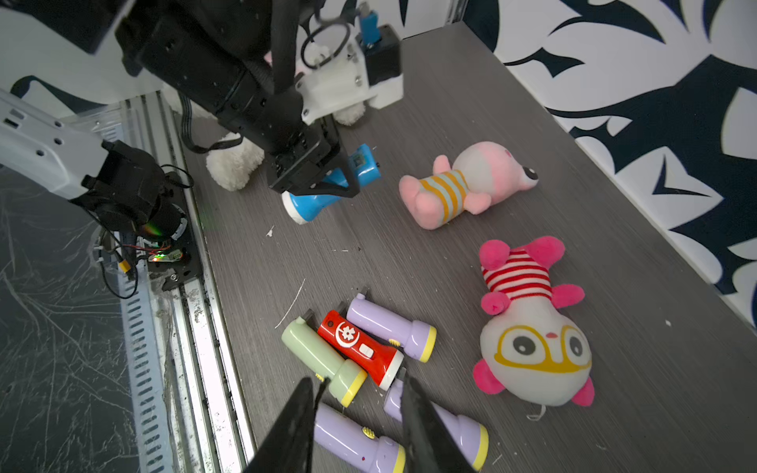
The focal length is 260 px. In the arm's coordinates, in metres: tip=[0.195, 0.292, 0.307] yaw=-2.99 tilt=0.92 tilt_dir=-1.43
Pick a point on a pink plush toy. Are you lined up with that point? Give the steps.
Pink plush toy: pixel (485, 176)
Going straight down, the gripper lands at: (364, 382)
Gap right in the picture ≈ 0.175 m
Gap up in the picture ≈ 0.252 m
Picture right, in the arm's axes = (cos(yaw), sin(yaw)) = (cos(-2.99), sin(-2.99)) = (-0.989, -0.151)
Picture up, in the arm's axes = (-sin(yaw), cos(yaw)) = (0.151, -0.989)
Move = gap right * picture right + gap up * picture up = 0.175 * (-0.989, -0.151) + 0.252 * (0.151, -0.989) = (-0.135, -0.276) m
New position = tip + move = (0.195, 0.292) + (-0.135, -0.276) = (0.060, 0.016) m
Distance to move = sqrt((-0.135)^2 + (-0.276)^2) = 0.307 m
Lined up (within 0.02 m)? 0.307 >= 0.02, so no
